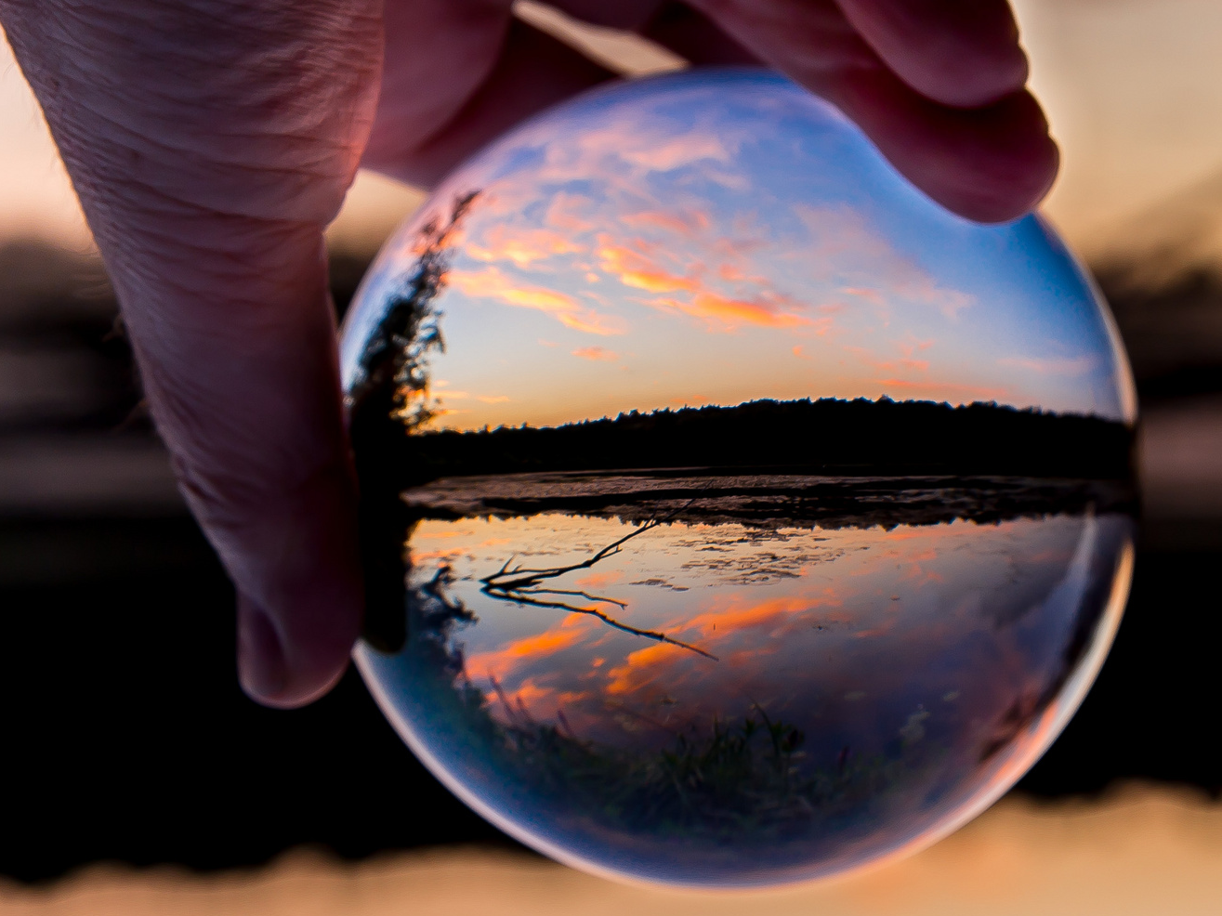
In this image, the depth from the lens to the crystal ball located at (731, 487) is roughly 10.9 cm.
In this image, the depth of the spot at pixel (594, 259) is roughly 11.2 cm.
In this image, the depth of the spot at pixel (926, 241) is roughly 11.6 cm.
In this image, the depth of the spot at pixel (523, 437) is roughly 11.2 cm.
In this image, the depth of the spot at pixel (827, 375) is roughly 10.7 cm.
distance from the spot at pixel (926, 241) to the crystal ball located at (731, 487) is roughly 3.3 cm
